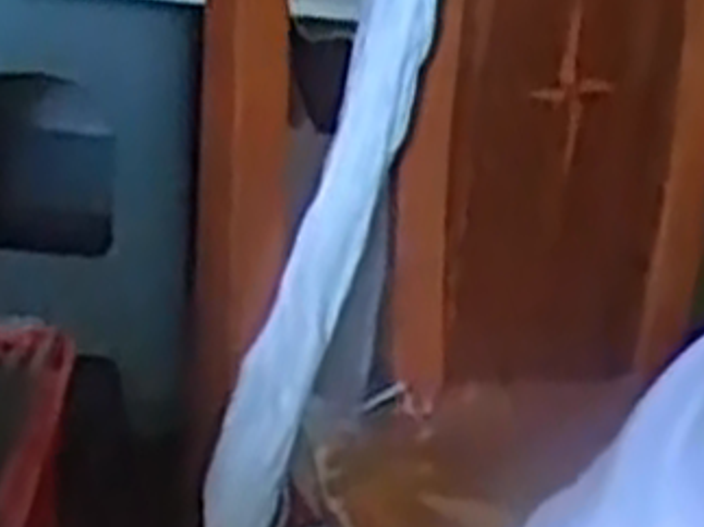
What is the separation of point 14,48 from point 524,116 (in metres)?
1.062

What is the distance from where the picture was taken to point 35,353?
40.27 inches

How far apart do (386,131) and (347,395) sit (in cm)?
14.6

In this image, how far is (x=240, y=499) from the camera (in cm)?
92.3

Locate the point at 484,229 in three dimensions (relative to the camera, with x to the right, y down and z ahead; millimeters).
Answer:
(76, -19, 1005)

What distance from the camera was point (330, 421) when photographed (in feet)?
3.115

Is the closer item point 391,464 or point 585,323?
point 391,464

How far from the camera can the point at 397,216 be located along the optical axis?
956 millimetres

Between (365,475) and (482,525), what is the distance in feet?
0.267

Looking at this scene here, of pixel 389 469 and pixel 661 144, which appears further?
pixel 661 144

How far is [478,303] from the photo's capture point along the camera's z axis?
100.9cm

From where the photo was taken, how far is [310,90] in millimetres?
1142

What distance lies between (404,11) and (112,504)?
3.588 ft

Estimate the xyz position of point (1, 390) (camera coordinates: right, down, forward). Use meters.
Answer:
(-0.198, 0.072, 0.999)

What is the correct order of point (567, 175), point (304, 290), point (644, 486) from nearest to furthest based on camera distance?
point (644, 486), point (304, 290), point (567, 175)

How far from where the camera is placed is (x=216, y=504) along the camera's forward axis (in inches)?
36.15

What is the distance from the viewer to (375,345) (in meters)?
0.970

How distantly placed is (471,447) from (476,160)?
6.28 inches

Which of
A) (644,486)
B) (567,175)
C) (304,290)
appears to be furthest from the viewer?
(567,175)

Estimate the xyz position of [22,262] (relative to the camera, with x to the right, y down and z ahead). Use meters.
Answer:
(-0.400, -0.001, 2.136)

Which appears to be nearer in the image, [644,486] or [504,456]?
[644,486]

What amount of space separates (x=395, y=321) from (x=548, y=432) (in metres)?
0.110

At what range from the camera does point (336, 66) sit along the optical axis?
1.179 metres
